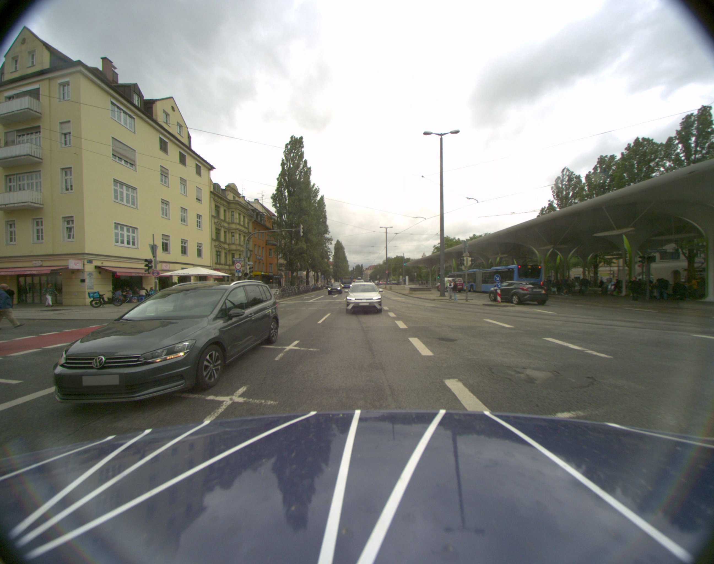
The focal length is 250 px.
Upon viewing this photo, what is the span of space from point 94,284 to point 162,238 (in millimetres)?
8565

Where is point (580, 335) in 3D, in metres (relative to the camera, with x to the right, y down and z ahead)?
(7.06, 1.61, 7.98)

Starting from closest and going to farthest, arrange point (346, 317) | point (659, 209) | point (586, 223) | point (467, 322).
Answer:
point (467, 322)
point (346, 317)
point (659, 209)
point (586, 223)

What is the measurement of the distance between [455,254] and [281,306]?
120ft

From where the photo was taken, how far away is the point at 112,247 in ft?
67.9

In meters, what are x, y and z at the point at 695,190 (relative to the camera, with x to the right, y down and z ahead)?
(16.80, -4.67, 12.50)

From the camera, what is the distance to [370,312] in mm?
13707

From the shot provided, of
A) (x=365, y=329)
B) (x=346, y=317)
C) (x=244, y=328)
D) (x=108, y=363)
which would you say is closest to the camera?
(x=108, y=363)

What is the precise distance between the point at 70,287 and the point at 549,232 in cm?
4209

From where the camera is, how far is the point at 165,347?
10.9 ft

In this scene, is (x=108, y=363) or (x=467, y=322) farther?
(x=467, y=322)

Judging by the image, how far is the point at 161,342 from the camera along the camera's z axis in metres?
3.46

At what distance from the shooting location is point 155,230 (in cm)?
2505

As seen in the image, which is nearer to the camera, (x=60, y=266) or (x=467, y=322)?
(x=467, y=322)

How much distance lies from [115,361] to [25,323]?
52.9 feet

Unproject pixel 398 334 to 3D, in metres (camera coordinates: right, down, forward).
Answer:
(1.31, 1.60, 8.15)

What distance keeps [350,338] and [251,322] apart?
3250 millimetres

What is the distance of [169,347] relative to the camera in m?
3.39

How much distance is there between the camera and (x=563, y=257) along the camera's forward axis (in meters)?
34.2

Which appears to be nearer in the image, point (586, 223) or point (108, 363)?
point (108, 363)

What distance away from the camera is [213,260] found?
34.8 meters

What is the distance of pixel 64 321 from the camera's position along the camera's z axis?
12711 mm

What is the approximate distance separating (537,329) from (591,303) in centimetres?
1542
